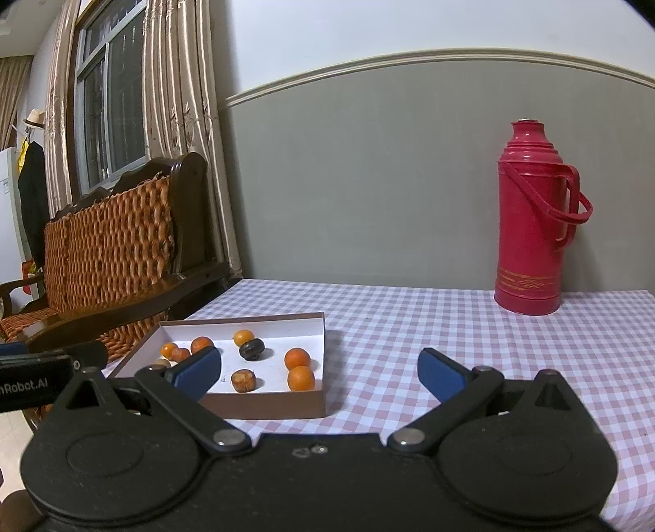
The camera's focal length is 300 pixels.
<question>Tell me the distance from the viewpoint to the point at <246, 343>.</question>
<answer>The camera is 47.4 centimeters from the point at <246, 343>.</answer>
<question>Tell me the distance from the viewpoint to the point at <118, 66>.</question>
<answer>The camera is 111.1 centimeters from the point at <118, 66>.</answer>
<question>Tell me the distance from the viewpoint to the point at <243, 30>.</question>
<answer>The camera is 70.7 centimeters from the point at <243, 30>.</answer>
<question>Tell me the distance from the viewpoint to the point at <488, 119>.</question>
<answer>The camera is 52.7 centimeters from the point at <488, 119>.</answer>
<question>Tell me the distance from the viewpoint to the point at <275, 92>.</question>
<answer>The camera is 71.8 centimeters from the point at <275, 92>.</answer>
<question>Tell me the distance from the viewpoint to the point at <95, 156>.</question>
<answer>The camera is 153.3 centimeters from the point at <95, 156>.</answer>
